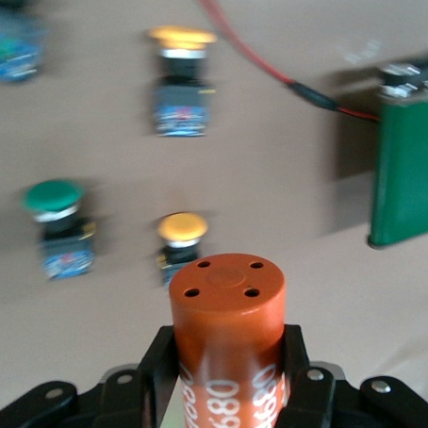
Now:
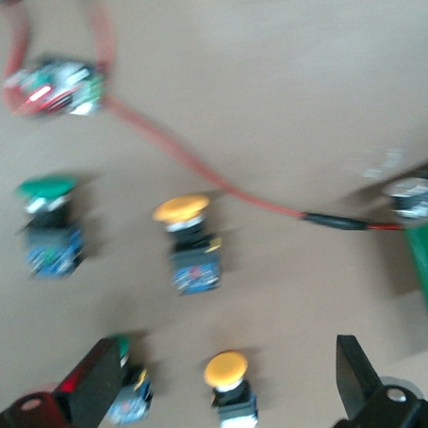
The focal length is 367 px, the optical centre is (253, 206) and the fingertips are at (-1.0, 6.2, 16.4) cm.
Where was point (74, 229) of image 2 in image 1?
[39, 26]
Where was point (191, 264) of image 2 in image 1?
[180, 103]
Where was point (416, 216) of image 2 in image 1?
[396, 95]
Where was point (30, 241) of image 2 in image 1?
out of view
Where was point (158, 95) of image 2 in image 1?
out of view
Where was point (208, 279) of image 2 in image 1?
[194, 125]
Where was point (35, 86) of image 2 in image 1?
out of view
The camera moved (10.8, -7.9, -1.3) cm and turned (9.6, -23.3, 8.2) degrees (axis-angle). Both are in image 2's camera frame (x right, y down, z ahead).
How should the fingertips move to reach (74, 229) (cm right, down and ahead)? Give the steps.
Same point in image 1: (39, 26)
Lens distortion: small
Corrected for the turn = (39, 26) rotated by (-9.6, 23.3, -8.2) degrees = (200, 132)
Shift in x = 200 − 74 = 126 px
Pixels from centre = 200 − 253 = -53 px
Depth = (focal length × move right − pixels from centre × move ahead) / shift = (367 × 10.8 − (-53) × (-1.3)) / 126 = (3963.6 − 68.9) / 126 = 3894.7 / 126 = 30.9 cm
Right of the camera ≈ -15.3 cm
Down from the camera ≈ 1.9 cm
Offset = (right, down, depth) − fingertips = (-15.3, 1.9, 30.9) − (-1.0, 6.2, 16.4) = (-14.3, -4.3, 14.5) cm
Between the fingers? no
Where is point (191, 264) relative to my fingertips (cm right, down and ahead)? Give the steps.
Same point in image 1: (180, 103)
Lens distortion: small
Corrected for the turn = (180, 103) rotated by (-9.6, 23.3, -8.2) degrees = (322, 168)
Shift in x = 322 − 191 = 131 px
Pixels from centre = 322 − 253 = 69 px
Depth = (focal length × move right − pixels from centre × move ahead) / shift = (367 × 10.8 − 69 × (-1.3)) / 131 = (3963.6 − (-89.7)) / 131 = 4053.3 / 131 = 30.9 cm
Right of the camera = (x − centre x) × depth / focal length = (191 − 253) × 30.9 / 367 = -5.2 cm
Down from the camera = (y − centre y) × depth / focal length = (264 − 206) × 30.9 / 367 = 4.9 cm
Offset = (right, down, depth) − fingertips = (-5.2, 4.9, 30.9) − (-1.0, 6.2, 16.4) = (-4.2, -1.3, 14.5) cm
Between the fingers? no
